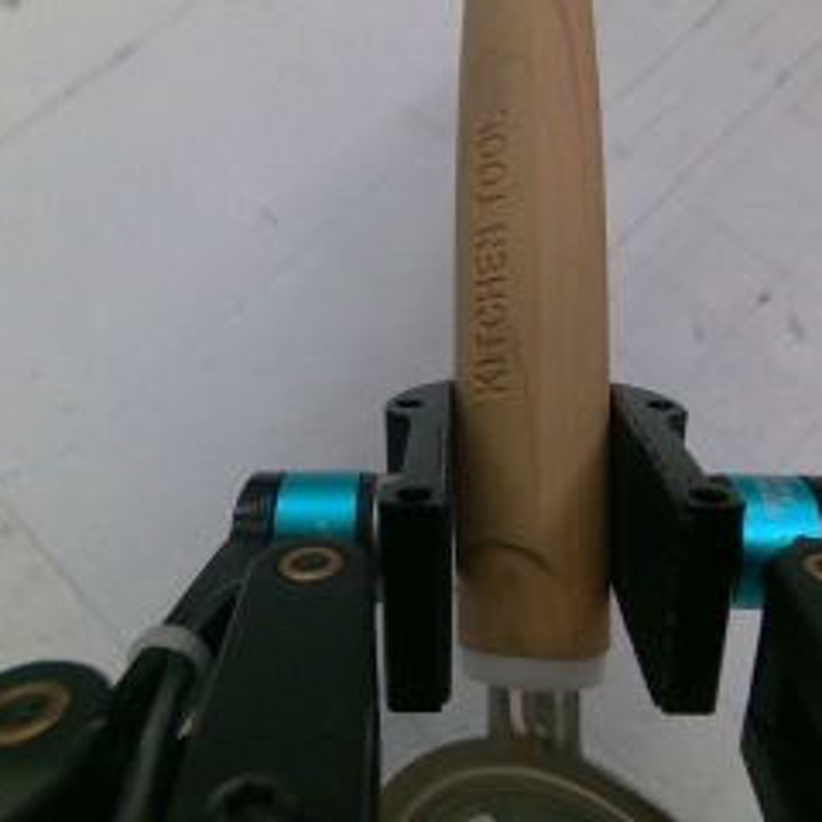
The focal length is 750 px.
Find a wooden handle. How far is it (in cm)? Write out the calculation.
Pixel: (532, 385)
Edges: (457, 330), (604, 330)
Size in the image = 604 - 457 = 147 px
Physical size: about 2.0 cm
Distance from the camera = focal length * physical size / size in the image = 750 * 2.0 / 147 = 10.2 cm
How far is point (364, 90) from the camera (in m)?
0.179
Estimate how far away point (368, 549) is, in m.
0.081
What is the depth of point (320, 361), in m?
0.152
